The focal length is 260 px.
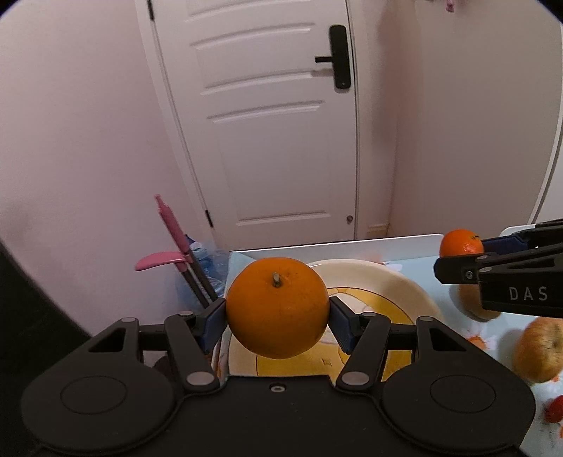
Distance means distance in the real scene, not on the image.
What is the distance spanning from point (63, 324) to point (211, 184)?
39.75 inches

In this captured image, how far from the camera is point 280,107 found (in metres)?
0.969

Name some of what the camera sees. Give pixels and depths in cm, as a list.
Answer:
- tangerine (461,242): 14.9 cm

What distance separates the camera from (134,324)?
87 mm

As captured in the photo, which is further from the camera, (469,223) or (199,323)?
(469,223)

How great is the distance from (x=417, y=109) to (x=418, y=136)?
10.8 cm

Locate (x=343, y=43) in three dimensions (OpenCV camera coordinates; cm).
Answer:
(24.8, -76.3, 75.9)

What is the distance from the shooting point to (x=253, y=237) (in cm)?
143.8

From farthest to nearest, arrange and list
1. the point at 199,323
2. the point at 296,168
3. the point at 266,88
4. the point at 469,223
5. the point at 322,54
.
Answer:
the point at 296,168 → the point at 266,88 → the point at 322,54 → the point at 469,223 → the point at 199,323

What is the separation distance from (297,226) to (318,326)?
1.264 metres

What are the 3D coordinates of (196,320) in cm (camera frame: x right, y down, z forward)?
(-3.7, 3.4, 10.9)

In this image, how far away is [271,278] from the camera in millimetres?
133

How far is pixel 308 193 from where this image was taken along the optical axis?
1.245 metres

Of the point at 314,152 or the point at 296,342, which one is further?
the point at 314,152

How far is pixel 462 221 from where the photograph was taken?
0.631 m

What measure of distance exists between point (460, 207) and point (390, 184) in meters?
0.595

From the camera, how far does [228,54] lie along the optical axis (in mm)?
816

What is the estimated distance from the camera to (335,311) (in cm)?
12.6
